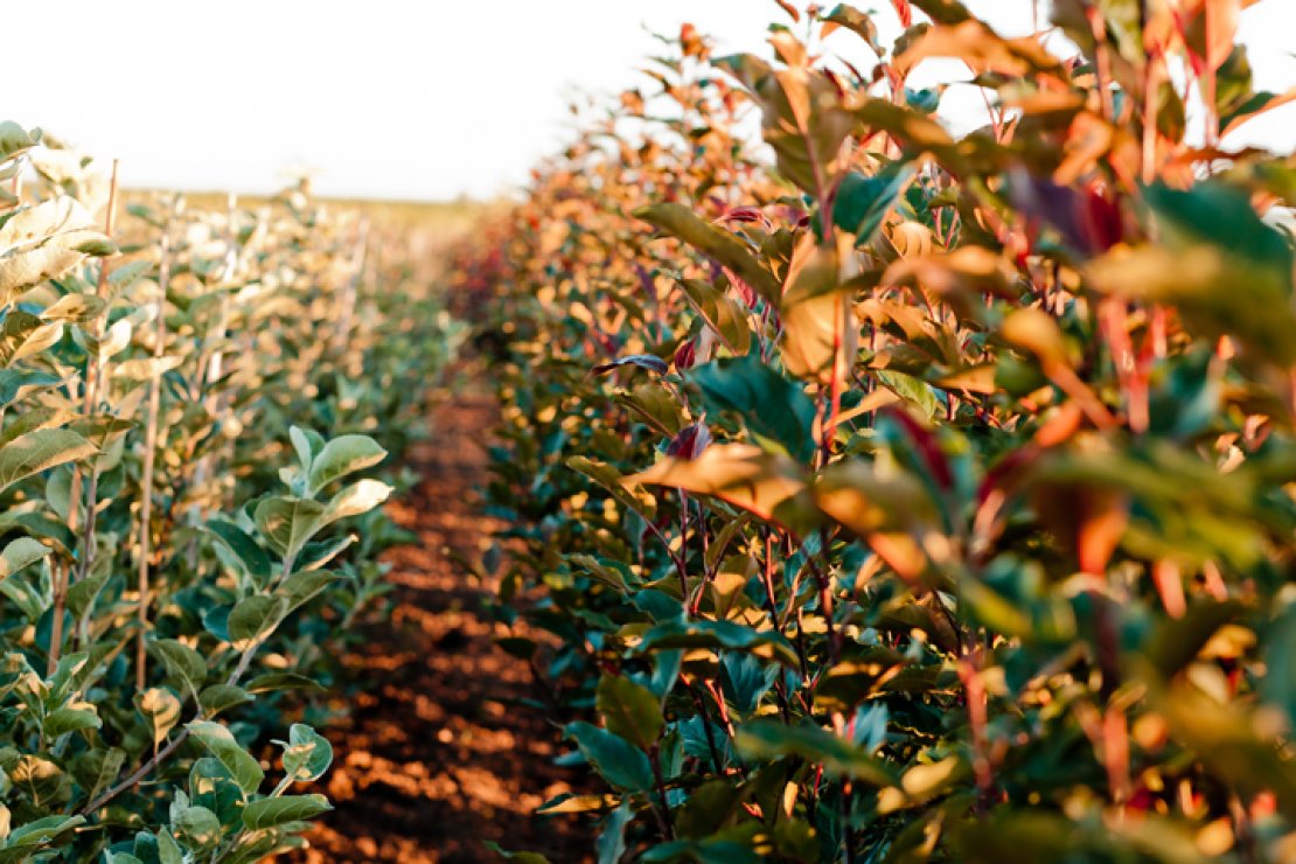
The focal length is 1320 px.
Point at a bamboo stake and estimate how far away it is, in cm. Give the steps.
Pixel: (74, 486)
Endpoints: (50, 673), (117, 160)
Size in pixels = √((117 - 50)² + (673 - 160)²) = 517 px
True size ≈ 76.5 cm
Depth = focal length · true size / size in pixels = 1320 · 76.5 / 517 = 195.3 cm
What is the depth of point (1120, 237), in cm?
114.7
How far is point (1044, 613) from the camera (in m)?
1.020
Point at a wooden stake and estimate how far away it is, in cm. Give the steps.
Pixel: (151, 461)
Endpoints: (139, 687), (169, 224)
Size in pixels = √((169 - 139)² + (687 - 224)²) = 464 px
True size ≈ 73.5 cm
Depth = focal length · true size / size in pixels = 1320 · 73.5 / 464 = 209.1 cm
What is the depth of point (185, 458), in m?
2.513
